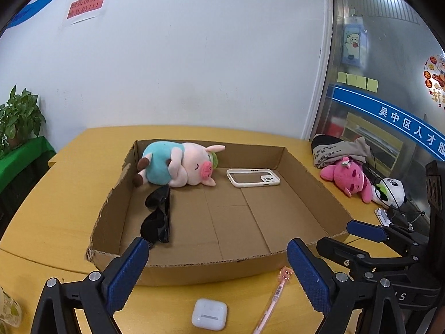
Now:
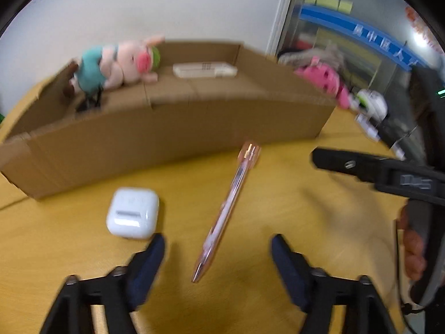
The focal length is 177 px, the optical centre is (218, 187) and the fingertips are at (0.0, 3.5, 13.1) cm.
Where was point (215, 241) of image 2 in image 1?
[260, 333]
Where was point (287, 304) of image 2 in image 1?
out of view
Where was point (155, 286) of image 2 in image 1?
out of view
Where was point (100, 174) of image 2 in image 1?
[183, 284]
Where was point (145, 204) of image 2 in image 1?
[220, 312]
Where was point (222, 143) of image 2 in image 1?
[269, 270]
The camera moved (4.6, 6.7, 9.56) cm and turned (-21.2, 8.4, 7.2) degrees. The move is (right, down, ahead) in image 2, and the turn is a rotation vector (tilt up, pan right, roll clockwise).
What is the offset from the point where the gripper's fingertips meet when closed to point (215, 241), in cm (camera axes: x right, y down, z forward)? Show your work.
In image 1: (260, 333)
Lens distortion: too large to triangulate
Depth ≈ 14.2 cm
Right of the camera = (x - centre x) · depth / focal length = (215 - 218) · 14.2 / 177 = -0.2 cm
Down from the camera = (y - centre y) · depth / focal length = (241 - 187) · 14.2 / 177 = 4.3 cm
Offset = (right, down, depth) - fingertips = (-0.2, 4.3, 14.2) - (0.0, 3.5, 13.1) = (-0.2, 0.8, 1.1) cm
Between the fingers? maybe
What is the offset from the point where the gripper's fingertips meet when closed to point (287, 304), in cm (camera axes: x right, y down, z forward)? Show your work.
In image 1: out of view, so can't triangulate
Depth ≈ 11.8 cm
Right of the camera ≈ 5.9 cm
Down from the camera ≈ 9.8 cm
Offset = (right, down, depth) - fingertips = (5.9, 9.8, 11.8) - (0.0, 3.5, 13.1) = (5.9, 6.3, -1.3) cm
Between the fingers? no
